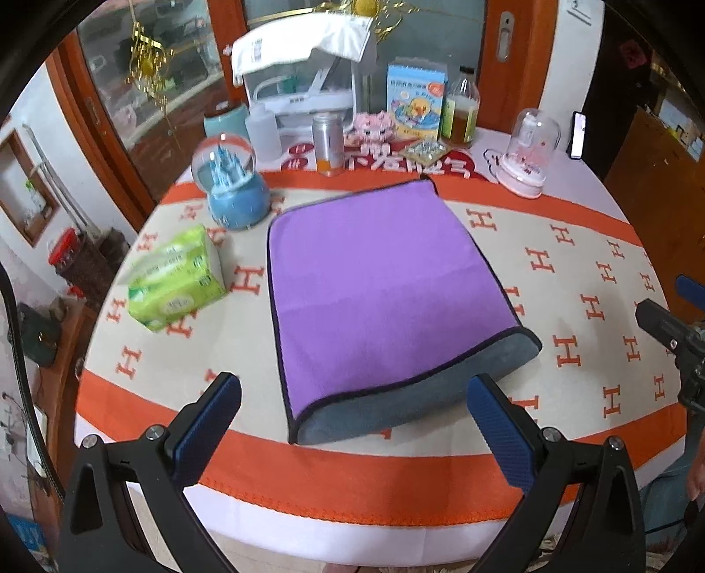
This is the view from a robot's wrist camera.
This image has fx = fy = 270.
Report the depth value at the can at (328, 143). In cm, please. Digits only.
41.0
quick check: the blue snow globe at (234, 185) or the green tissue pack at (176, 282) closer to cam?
green tissue pack
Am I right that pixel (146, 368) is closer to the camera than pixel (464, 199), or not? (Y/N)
Y
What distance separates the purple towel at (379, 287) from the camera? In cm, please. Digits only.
33.1
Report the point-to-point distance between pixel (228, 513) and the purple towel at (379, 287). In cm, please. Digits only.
32.3
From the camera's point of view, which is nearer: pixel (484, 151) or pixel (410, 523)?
pixel (410, 523)
